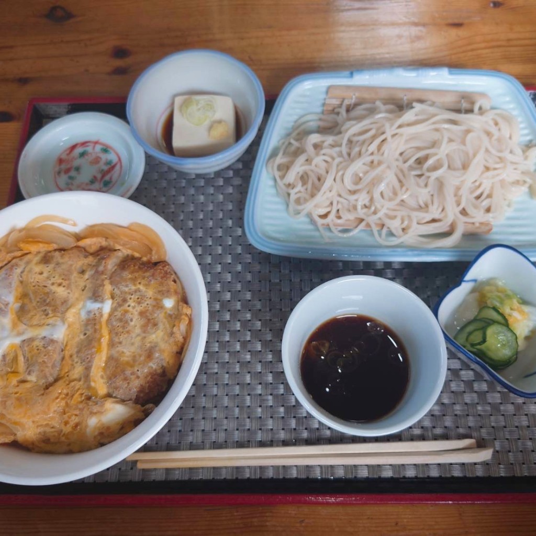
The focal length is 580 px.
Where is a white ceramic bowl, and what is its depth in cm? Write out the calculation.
Location: (389, 314)
Edge pixels: (302, 299), (439, 391)
Size in the image = sqrt((439 - 302)**2 + (391 - 299)**2) = 165 px
True size ~ 9.1 cm
Depth = focal length * true size / size in the image = 580 * 9.1 / 165 = 32.0 cm
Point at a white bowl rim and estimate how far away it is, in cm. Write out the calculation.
Location: (355, 425)
Edge pixels: (289, 316), (431, 406)
Size in the image = sqrt((431 - 289)**2 + (406 - 316)**2) = 168 px
True size ~ 8.6 cm
Depth = focal length * true size / size in the image = 580 * 8.6 / 168 = 29.7 cm
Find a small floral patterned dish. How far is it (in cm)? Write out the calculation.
Location: (81, 157)
Edge pixels: (19, 163), (143, 152)
Size in the image = sqrt((143 - 19)**2 + (163 - 152)**2) = 124 px
True size ~ 9.0 cm
Depth = focal length * true size / size in the image = 580 * 9.0 / 124 = 42.1 cm
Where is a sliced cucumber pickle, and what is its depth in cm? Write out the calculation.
Location: (498, 345)
Edge pixels: (495, 322), (500, 367)
Size in the image = sqrt((500 - 495)**2 + (367 - 322)**2) = 45 px
True size ~ 2.5 cm
Depth = focal length * true size / size in the image = 580 * 2.5 / 45 = 32.2 cm
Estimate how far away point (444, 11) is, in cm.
47.4
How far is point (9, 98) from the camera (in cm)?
45.6
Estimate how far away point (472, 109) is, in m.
0.42
